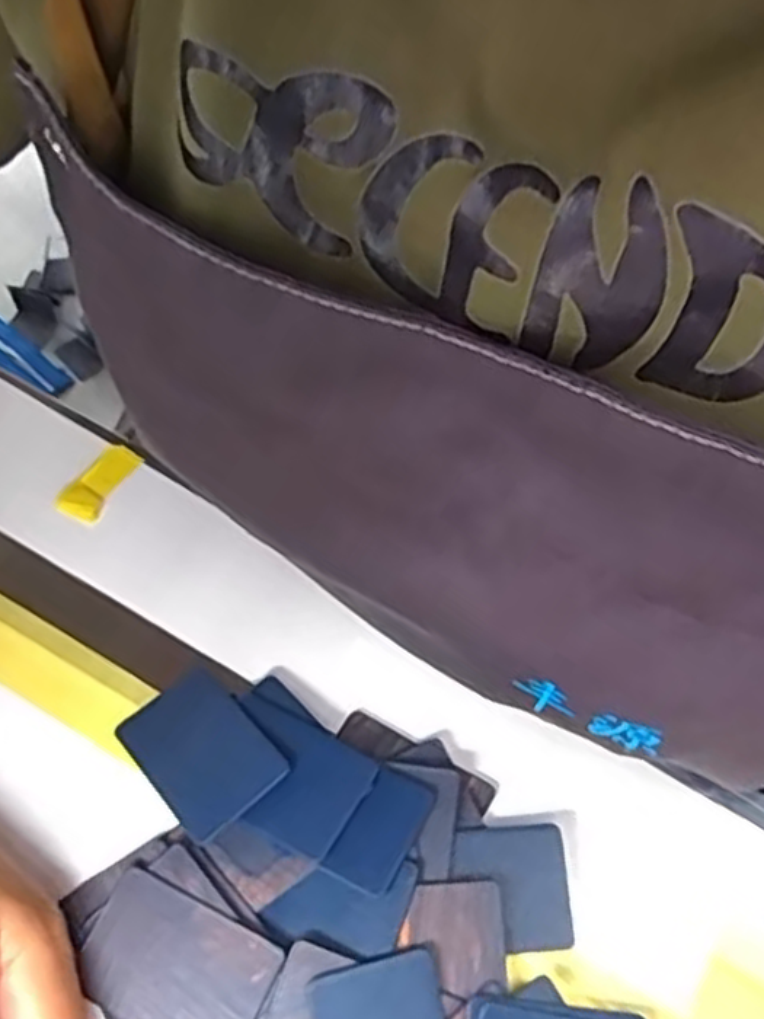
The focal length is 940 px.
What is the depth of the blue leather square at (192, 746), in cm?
29.0
